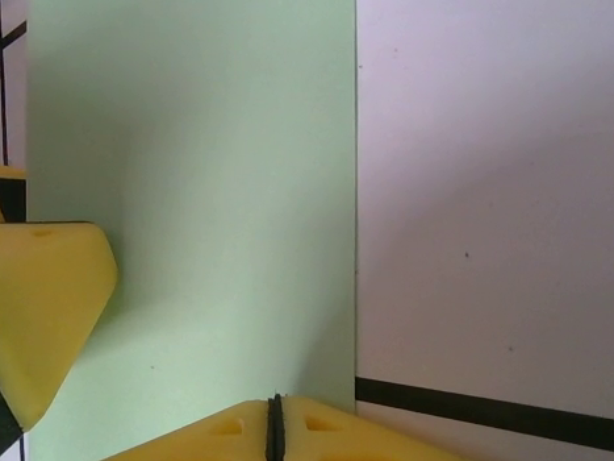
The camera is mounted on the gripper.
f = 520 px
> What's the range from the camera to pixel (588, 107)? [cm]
6.7 centimetres.
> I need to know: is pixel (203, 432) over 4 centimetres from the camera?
Yes.
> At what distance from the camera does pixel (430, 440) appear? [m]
0.081 metres.
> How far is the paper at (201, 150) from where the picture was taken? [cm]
10.8 centimetres.
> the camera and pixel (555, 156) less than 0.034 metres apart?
No.
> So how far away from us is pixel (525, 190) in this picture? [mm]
71 millimetres.
